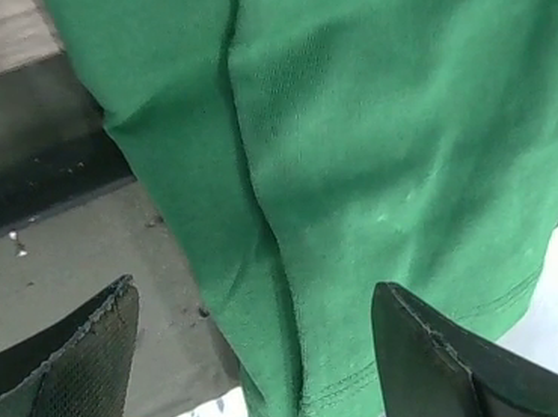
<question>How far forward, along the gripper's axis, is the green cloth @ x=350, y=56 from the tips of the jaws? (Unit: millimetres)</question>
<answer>About 57 millimetres.</answer>
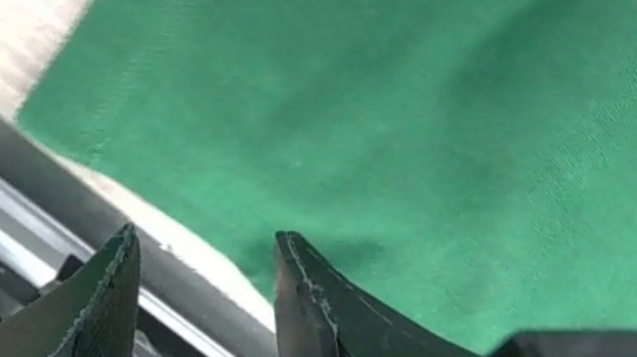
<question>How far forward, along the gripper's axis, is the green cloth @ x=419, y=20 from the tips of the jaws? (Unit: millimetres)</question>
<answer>About 38 millimetres.</answer>
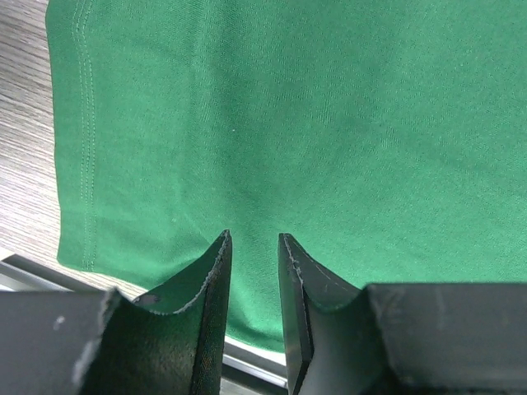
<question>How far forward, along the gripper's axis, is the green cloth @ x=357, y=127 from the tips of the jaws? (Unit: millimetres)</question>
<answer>About 43 millimetres.</answer>
